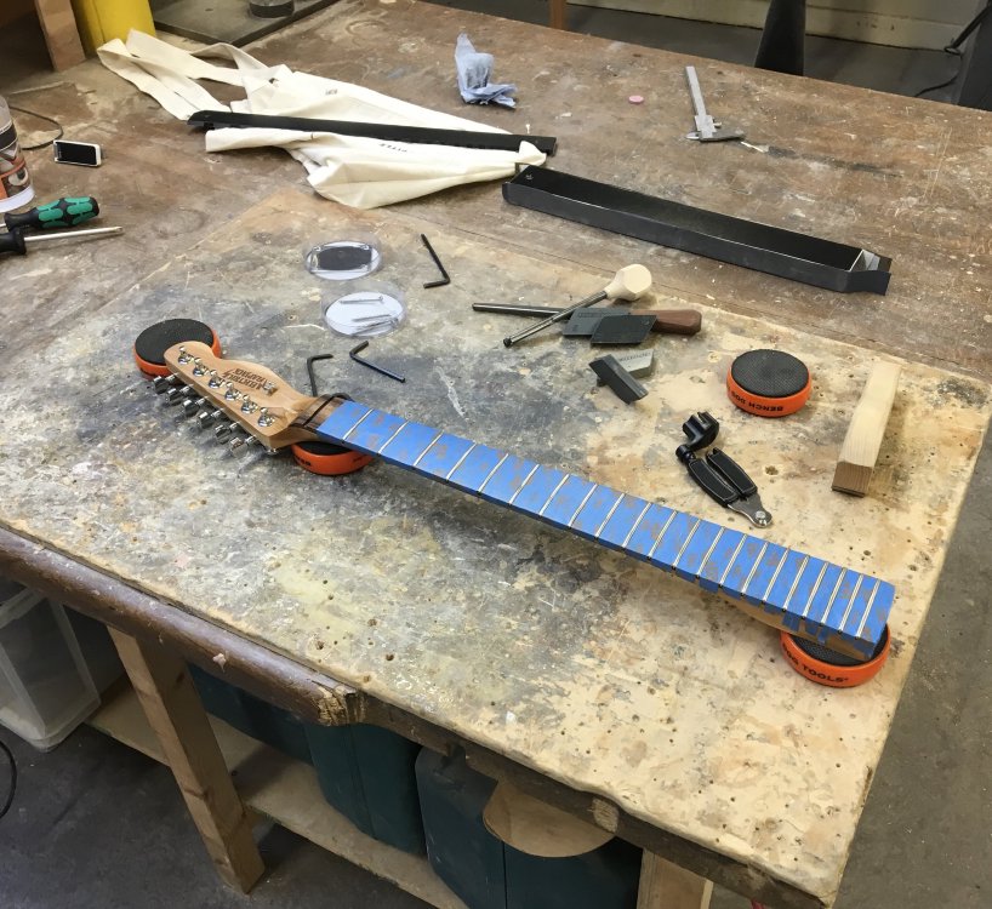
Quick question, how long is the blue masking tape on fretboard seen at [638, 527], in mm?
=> Approximately 442 millimeters.
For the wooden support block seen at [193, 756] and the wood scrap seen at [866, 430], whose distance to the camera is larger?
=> My answer is the wooden support block.
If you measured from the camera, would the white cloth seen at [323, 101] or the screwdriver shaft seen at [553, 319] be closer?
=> Going with the screwdriver shaft.
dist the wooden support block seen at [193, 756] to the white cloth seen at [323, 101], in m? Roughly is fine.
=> Approximately 0.77 meters.
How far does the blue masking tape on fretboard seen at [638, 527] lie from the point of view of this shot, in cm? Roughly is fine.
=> Around 107 centimeters.
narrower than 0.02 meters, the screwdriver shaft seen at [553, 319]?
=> yes
